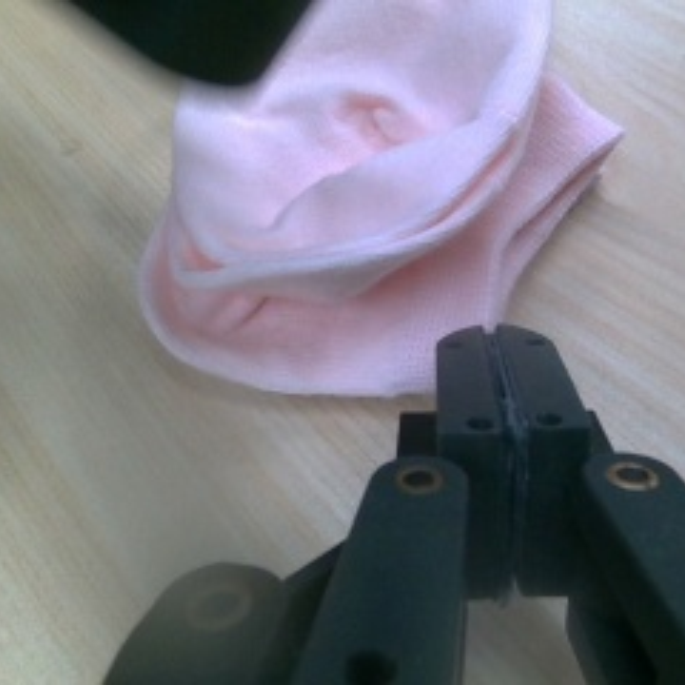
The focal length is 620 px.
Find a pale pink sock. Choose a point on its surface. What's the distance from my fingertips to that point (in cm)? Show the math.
Where the fingertips would meet: at (484, 378), depth ~ 11.2 cm
Pale pink sock: at (383, 175), depth ~ 10.7 cm
Ahead = object depth - fingertip depth = 10.7 - 11.2 = -0.5 cm
Right of the fingertips ~ -1.8 cm
Down from the fingertips ~ -3.5 cm
Distance = sqrt(ahead**2 + right**2 + down**2) = sqrt((-0.5)**2 + (-1.8)**2 + (-3.5)**2) = 4.0 cm
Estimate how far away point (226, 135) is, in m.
0.125
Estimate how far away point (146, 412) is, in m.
0.120
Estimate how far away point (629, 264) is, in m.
0.129
